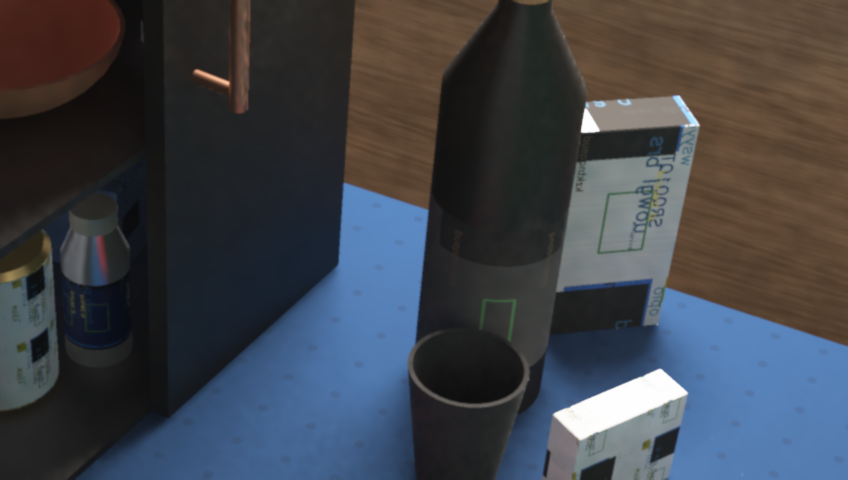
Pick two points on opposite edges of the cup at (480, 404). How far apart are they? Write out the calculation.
Physical size ≈ 6.6 cm
Edges: (410, 404), (519, 404)
Size in the image = 519 - 410 = 109 px
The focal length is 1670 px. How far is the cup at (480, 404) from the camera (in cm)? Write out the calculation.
Depth = focal length * physical size / size in the image = 1670 * 6.6 / 109 = 101.1 cm
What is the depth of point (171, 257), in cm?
100.8
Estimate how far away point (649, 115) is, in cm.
110.8
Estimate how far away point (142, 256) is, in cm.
121.0
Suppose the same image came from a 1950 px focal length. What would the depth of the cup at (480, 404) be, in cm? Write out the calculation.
Depth = focal length * physical size / size in the image = 1950 * 6.6 / 109 = 118.1 cm
